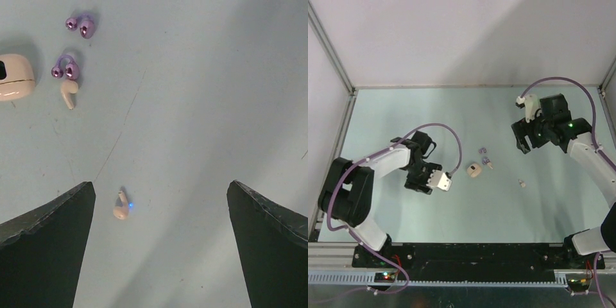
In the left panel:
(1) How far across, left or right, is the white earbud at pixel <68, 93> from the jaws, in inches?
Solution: Left 3.9 in
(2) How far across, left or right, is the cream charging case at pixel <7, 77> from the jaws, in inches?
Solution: Left 6.1 in
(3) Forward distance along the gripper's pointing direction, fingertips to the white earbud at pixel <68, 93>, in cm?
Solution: 15.7 cm
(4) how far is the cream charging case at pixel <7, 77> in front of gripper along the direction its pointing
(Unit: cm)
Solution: 15.3 cm
